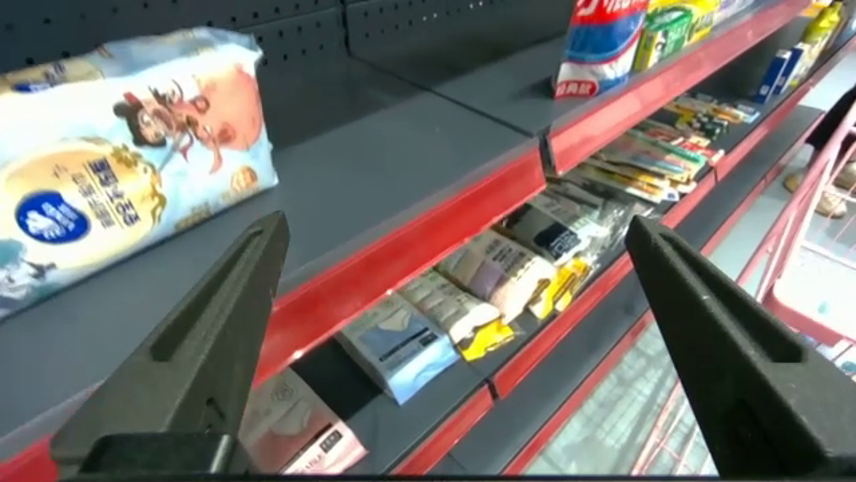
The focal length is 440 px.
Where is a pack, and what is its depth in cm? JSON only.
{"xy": [121, 134], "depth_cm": 24.7}
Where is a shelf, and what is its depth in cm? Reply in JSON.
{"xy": [400, 159], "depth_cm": 37.4}
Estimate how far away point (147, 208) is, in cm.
27.9
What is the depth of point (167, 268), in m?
0.286
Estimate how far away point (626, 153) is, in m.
1.094
